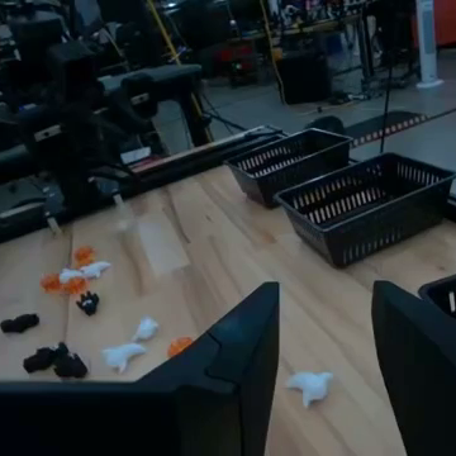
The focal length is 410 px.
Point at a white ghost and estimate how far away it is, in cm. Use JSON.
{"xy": [309, 381], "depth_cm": 28.0}
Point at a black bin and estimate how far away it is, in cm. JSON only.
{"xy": [351, 227], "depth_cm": 36.4}
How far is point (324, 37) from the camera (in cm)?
430.4
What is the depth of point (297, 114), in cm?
365.6
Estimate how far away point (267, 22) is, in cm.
439.6
